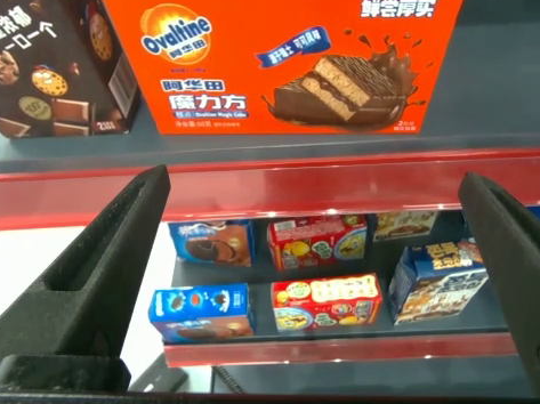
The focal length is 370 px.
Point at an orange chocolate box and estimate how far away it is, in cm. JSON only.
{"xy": [331, 301], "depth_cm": 47.6}
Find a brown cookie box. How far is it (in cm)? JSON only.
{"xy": [24, 46], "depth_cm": 19.2}
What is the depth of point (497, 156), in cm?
21.8
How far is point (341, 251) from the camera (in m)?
0.564
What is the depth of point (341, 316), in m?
0.501
